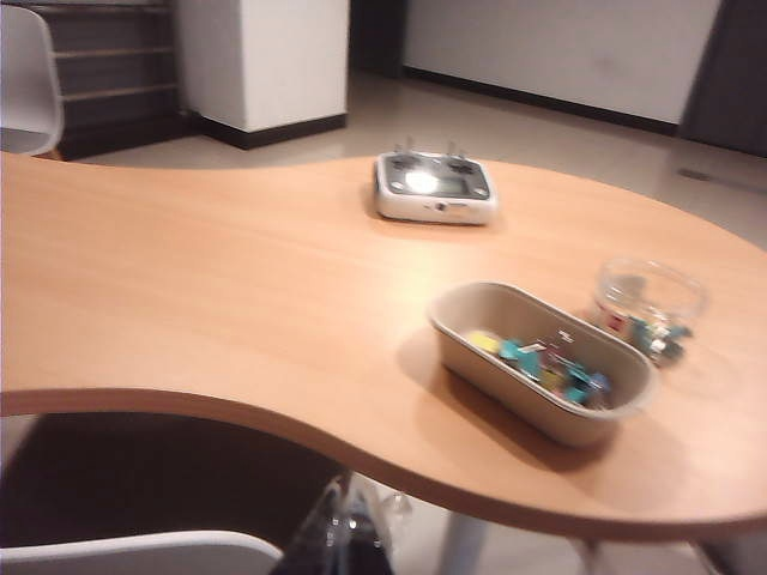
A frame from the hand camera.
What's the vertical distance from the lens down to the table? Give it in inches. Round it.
Approx. 12 inches

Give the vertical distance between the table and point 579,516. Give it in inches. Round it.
Approx. 0 inches

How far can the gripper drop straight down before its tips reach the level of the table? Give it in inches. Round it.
Approx. 8 inches

